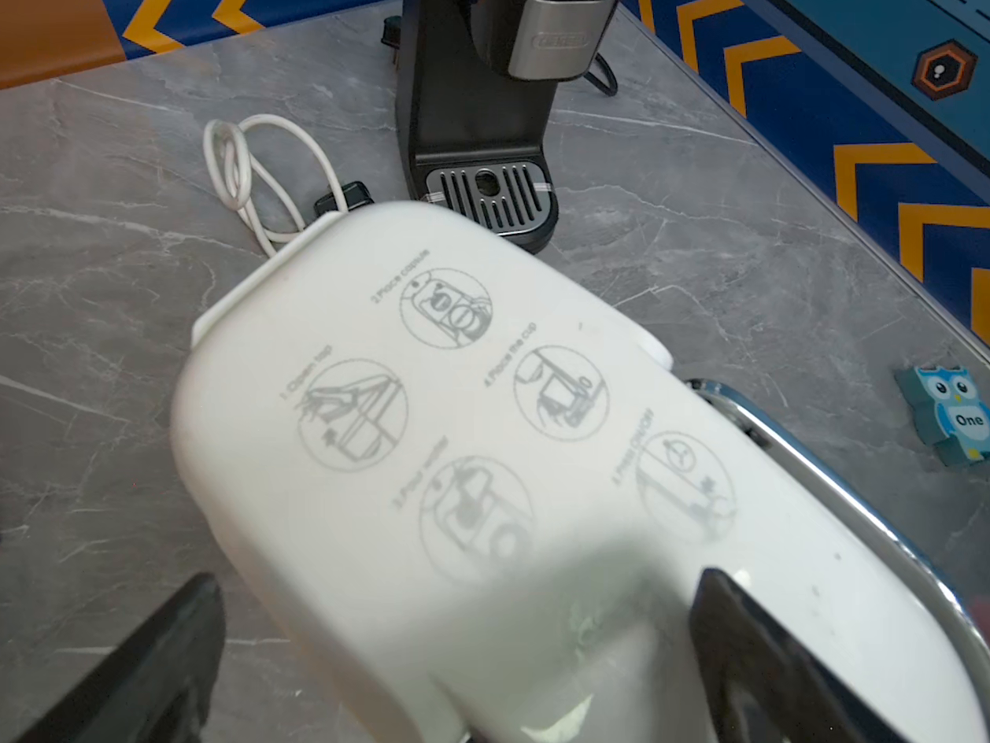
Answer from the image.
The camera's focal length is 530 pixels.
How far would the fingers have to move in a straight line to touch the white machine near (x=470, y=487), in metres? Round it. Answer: ~0.02 metres
